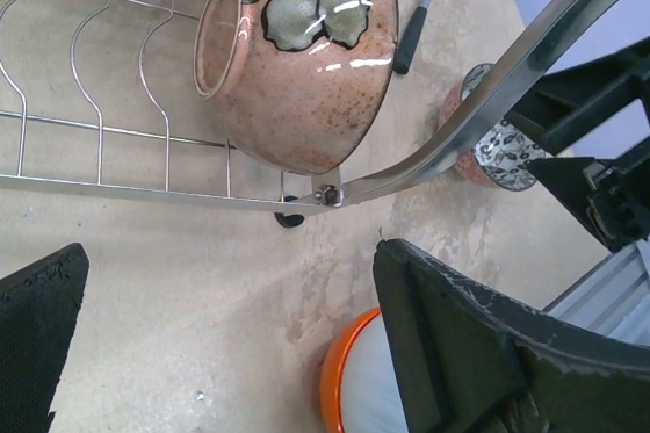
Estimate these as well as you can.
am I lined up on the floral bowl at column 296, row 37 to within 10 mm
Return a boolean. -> false
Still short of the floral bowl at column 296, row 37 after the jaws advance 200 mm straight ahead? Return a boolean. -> false
